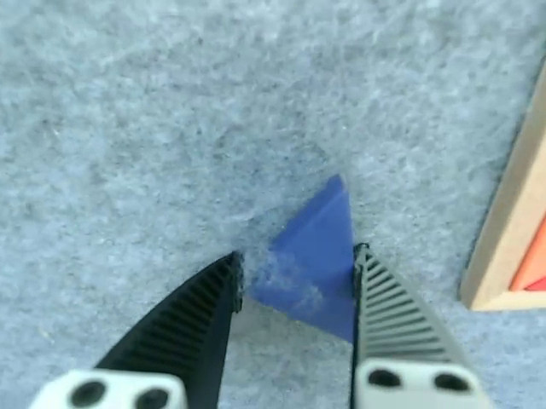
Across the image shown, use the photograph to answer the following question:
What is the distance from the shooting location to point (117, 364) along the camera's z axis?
0.080 meters

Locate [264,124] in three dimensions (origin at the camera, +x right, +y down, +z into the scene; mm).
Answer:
(-2, -19, 93)

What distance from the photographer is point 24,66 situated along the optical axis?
0.084 meters

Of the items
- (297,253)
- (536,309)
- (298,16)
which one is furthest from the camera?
(536,309)

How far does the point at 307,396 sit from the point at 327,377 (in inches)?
0.65

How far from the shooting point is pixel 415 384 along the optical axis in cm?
7.2

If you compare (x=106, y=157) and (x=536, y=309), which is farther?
(x=536, y=309)

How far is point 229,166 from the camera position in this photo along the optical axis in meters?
0.100

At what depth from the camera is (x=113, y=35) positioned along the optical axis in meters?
0.081

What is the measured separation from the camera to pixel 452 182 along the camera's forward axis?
104 mm

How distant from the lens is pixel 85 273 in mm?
123

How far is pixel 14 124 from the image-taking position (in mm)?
92

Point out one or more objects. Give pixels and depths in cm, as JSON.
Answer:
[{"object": "grey carpeted desk", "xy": [171, 102], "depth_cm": 9.0}, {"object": "dark blue triangle", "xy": [310, 255], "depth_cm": 10.6}, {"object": "square wooden tray", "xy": [506, 239], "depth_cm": 10.6}]

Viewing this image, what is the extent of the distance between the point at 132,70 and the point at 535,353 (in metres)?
0.177

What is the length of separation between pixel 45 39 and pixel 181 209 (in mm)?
50

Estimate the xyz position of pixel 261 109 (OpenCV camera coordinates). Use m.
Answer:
(-0.003, -0.023, 0.091)

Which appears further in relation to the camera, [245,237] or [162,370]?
[245,237]

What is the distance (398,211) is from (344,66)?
0.046 meters
